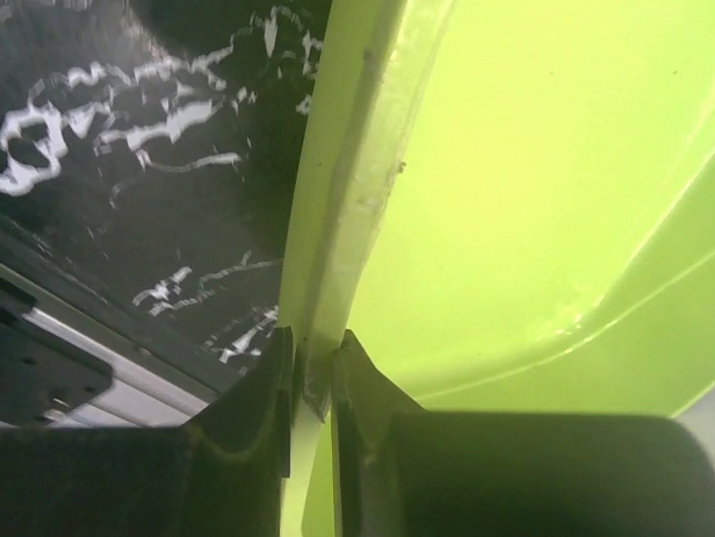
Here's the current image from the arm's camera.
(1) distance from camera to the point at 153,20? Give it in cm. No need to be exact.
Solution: Close to 17 centimetres.
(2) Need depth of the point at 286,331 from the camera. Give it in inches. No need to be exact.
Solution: Estimated at 5 inches.
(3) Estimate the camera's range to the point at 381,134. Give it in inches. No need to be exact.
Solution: The depth is 4 inches.
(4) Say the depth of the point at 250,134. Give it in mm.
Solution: Approximately 210 millimetres.
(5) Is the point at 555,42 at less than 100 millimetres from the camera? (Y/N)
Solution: N.
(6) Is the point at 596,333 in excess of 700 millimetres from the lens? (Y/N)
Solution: N.
